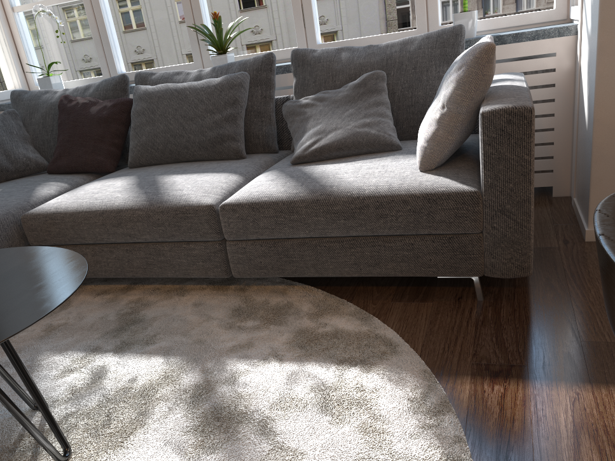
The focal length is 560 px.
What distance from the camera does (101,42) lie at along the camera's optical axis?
3733 mm

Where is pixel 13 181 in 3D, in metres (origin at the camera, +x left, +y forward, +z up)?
(1.56, 3.02, 0.26)

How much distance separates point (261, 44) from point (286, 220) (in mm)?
59836

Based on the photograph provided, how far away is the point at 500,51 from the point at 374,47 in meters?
0.61

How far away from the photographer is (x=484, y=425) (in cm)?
134

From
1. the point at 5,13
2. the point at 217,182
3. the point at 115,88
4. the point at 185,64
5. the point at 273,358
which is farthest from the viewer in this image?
the point at 5,13

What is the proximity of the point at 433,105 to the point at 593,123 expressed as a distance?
0.64m

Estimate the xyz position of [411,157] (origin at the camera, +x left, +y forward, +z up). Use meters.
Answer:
(-0.40, 2.22, 0.28)

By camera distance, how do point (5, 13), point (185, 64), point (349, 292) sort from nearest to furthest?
1. point (349, 292)
2. point (185, 64)
3. point (5, 13)

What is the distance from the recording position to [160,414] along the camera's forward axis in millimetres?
1551

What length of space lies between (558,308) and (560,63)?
139 cm

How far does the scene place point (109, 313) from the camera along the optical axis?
2.27 metres

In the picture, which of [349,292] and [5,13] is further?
[5,13]

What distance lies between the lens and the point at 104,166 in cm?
292

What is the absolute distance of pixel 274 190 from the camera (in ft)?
6.93

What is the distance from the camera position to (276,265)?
6.94 ft

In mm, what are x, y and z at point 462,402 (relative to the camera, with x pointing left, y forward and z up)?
(-401, 1432, -447)

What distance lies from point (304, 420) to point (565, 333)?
0.84 metres

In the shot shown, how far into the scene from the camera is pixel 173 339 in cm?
197

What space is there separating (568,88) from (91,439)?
252 centimetres

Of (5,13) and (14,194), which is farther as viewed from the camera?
(5,13)

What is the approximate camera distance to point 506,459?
1222 millimetres

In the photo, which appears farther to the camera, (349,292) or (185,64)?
(185,64)
